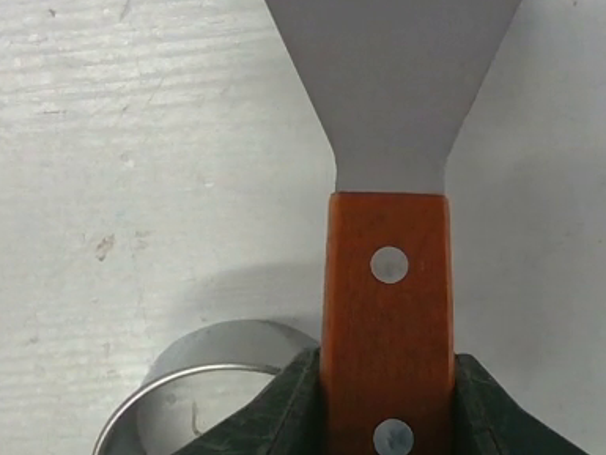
<question>please estimate depth for point (81,249)
Answer in inches. A rough figure will do.</question>
<answer>about 8 in</answer>
<question>please estimate depth for point (591,394)
Answer in inches. A rough figure will do.</question>
<answer>about 8 in</answer>
<question>please estimate depth for point (21,221)
Answer in inches. A rough figure will do.</question>
<answer>about 7 in</answer>
